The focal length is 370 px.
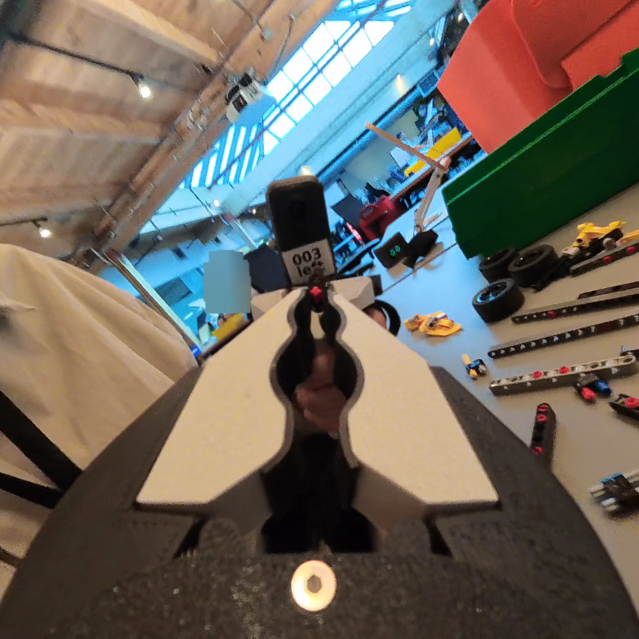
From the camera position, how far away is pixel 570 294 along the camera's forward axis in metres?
0.31

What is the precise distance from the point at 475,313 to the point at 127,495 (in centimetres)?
39.4

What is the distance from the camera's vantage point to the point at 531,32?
21.14 inches

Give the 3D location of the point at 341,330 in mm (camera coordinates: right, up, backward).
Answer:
(7, -4, -111)

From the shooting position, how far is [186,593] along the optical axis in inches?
1.86

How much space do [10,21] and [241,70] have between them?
2855mm

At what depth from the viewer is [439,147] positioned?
10.704 feet

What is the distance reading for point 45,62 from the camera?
10.503 ft

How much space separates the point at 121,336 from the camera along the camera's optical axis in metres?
0.39

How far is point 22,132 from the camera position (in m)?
3.19

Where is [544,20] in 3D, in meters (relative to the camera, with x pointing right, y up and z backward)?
(0.317, 0.416, -0.530)

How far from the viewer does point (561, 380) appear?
0.750 feet

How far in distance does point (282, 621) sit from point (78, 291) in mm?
418

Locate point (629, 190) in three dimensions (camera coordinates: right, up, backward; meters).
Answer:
(0.337, 0.137, -0.400)

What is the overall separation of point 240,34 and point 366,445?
225.74 inches

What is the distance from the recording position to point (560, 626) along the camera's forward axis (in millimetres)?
44

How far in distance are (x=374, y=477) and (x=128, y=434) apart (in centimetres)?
5.1

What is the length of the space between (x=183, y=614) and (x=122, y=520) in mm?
22
